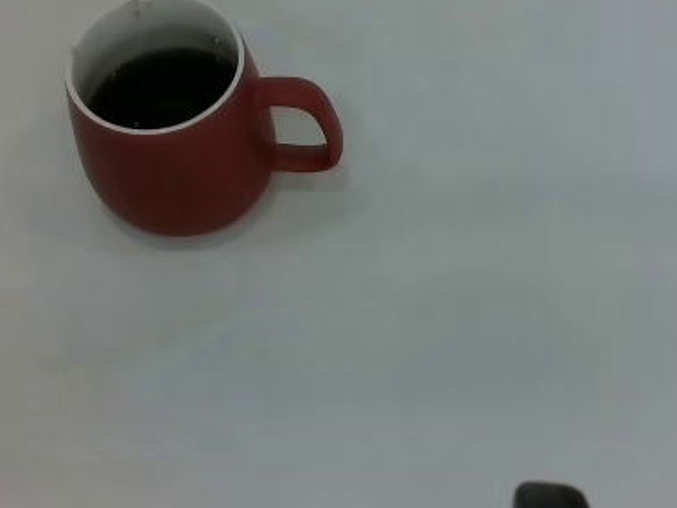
**Question:** Along the viewing direction, how far away is the spot at pixel <570, 420>, in cm? Leave out the unit.
**Answer:** 51.0

**Question:** Along the viewing direction, how far away is the spot at pixel <2, 140>, in cm? Leave out the unit.
**Answer:** 59.1

**Question:** Along the viewing direction, how far away is the spot at pixel <18, 496>, in cm? Leave out the unit.
**Answer:** 49.3

**Question:** Along the viewing direction, how far away is the spot at pixel <550, 157>, in cm? Leave out the unit.
**Answer:** 58.6

**Question:** Along the viewing direction, how far away is the spot at pixel <309, 99>, in cm? Leave out the unit.
**Answer:** 53.9

**Question:** Along the viewing direction, how far away is the spot at pixel <81, 4>, in cm? Leave out the unit.
**Answer:** 64.1

**Question:** Give me the depth of the spot at pixel <228, 340>. Report lengths in cm. Leave out the unit.
**Answer:** 53.1

**Question:** Taking depth into account, what's the distance between the spot at pixel <2, 140> and the spot at pixel <81, 4>, in cm? Leave out the unit.
**Answer:** 10.2

